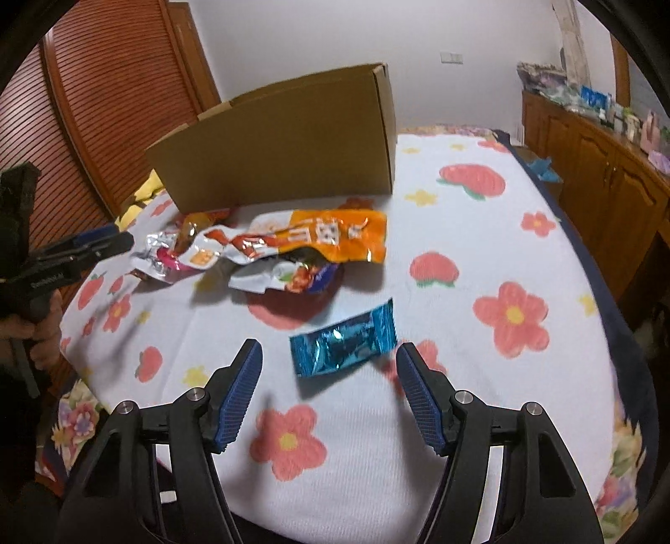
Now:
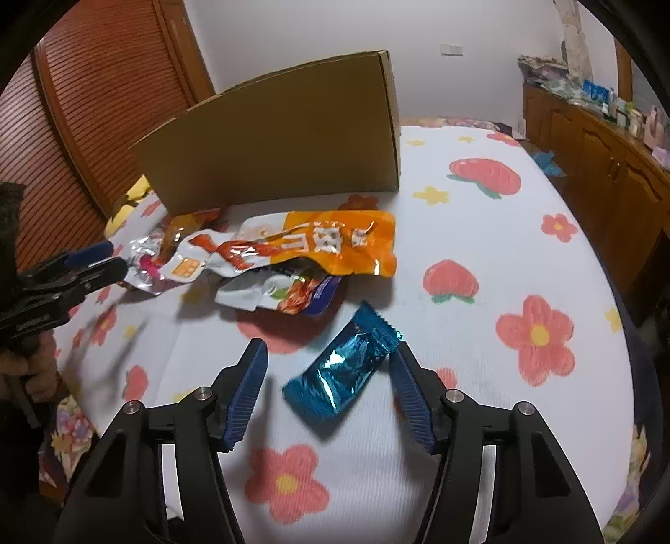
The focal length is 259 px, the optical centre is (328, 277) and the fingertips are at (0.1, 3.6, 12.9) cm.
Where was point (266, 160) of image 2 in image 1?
[273, 165]
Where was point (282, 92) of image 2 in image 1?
[288, 106]
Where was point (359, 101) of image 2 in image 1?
[356, 115]
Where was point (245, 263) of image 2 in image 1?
[256, 252]
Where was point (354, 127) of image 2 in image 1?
[351, 138]
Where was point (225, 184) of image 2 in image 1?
[234, 186]
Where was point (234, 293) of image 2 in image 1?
[246, 278]
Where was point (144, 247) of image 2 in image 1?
[159, 241]
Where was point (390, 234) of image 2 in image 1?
[382, 230]
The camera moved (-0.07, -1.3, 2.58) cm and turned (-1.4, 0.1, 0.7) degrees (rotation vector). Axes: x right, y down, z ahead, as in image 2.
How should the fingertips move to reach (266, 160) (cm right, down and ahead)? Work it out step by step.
Match in image 1: (273, 165)
Lens distortion: small
Corrected for the turn = (273, 165) rotated by (1.4, -0.1, -0.7) degrees = (271, 158)
Disparity in x = 271 − 266 = 5 px, too small to triangulate
Depth ≈ 21.6 cm
Right of the camera ≈ -5.7 cm
Down from the camera ≈ -10.7 cm
From the fingertips = (right, down, depth) − fingertips = (-5.7, -10.7, 21.6) − (0.1, 3.6, 12.9) = (-5.8, -14.3, 8.7) cm
Between the fingers? no
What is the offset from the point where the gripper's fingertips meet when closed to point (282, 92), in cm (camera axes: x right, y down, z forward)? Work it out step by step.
Match in image 1: (288, 106)
Lens distortion: too large to triangulate
Depth ≈ 15.8 cm
Right of the camera ≈ -3.5 cm
Down from the camera ≈ -14.1 cm
From the fingertips = (right, down, depth) − fingertips = (-3.5, -14.1, 15.8) − (0.1, 3.6, 12.9) = (-3.6, -17.7, 2.9) cm
Between the fingers? no
